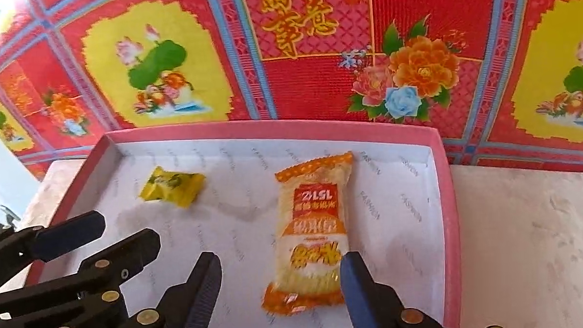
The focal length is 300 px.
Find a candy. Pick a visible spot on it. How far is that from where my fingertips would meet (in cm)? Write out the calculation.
Where the fingertips would meet: at (284, 263), depth ≈ 12.9 cm
Candy: at (171, 185), depth ≈ 20.3 cm
Forward = object depth - fingertip depth = 20.3 - 12.9 = 7.4 cm
Right of the fingertips ≈ -7.9 cm
Down from the fingertips ≈ -3.3 cm
Distance = √(forward² + right² + down²) = √(7.4² + (-7.9)² + (-3.3)²) = 11.3 cm
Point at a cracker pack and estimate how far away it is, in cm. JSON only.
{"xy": [313, 230], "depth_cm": 15.5}
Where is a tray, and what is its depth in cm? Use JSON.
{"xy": [449, 234], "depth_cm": 13.4}
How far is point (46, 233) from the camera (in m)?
0.132
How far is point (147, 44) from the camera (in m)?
0.165
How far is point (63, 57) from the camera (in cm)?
17.7
